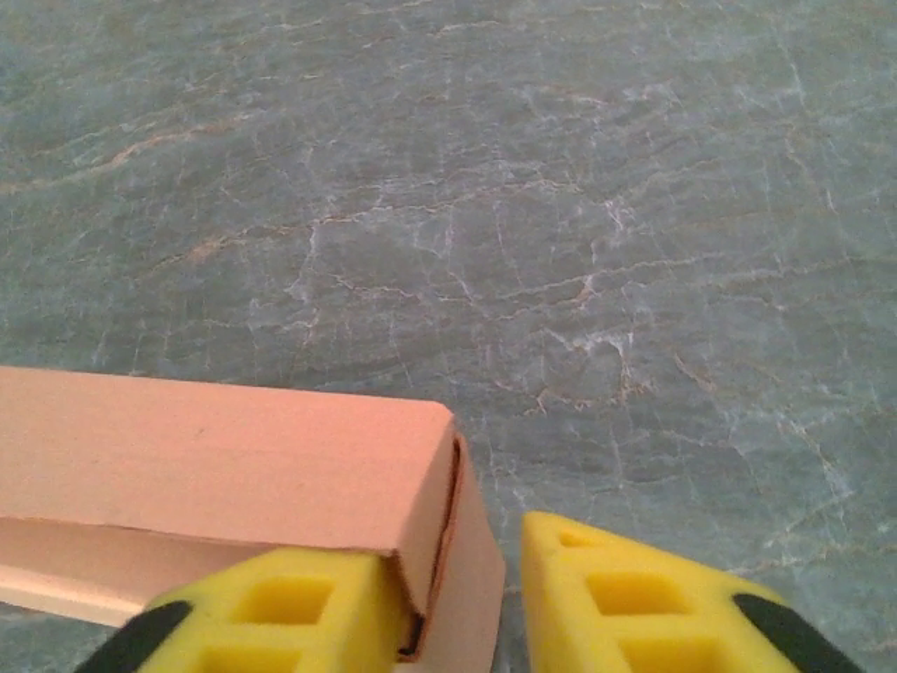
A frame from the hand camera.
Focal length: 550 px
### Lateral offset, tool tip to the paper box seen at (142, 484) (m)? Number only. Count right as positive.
-0.056

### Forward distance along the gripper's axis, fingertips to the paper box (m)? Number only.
0.007

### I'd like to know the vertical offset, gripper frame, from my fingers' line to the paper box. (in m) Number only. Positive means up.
+0.005

